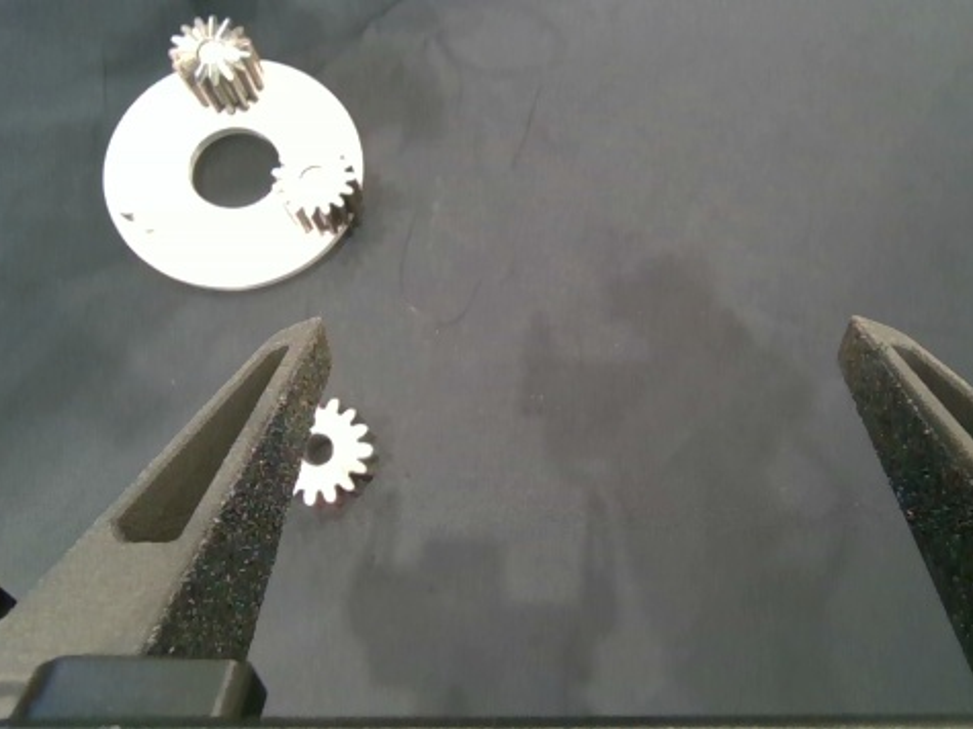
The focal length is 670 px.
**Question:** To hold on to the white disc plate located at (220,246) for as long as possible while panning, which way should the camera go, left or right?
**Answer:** left

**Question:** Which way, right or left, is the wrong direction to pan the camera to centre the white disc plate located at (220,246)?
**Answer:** right

